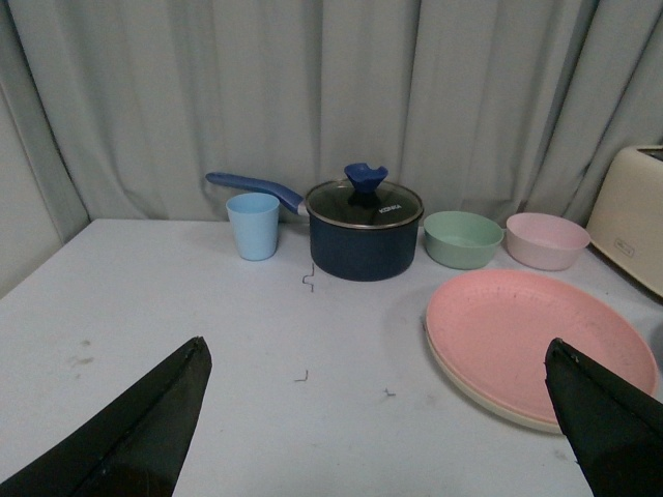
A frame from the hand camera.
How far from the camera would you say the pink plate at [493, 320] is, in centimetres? 50.1cm or so.
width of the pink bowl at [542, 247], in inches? My estimate is 4.6in.
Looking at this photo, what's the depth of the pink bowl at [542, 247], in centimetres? The depth is 59.8cm.
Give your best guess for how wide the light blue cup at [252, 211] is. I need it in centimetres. Just about 6.3cm.
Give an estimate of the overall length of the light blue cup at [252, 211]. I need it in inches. Maybe 4.0in.
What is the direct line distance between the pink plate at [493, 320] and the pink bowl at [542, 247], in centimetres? Roughly 17.2cm.
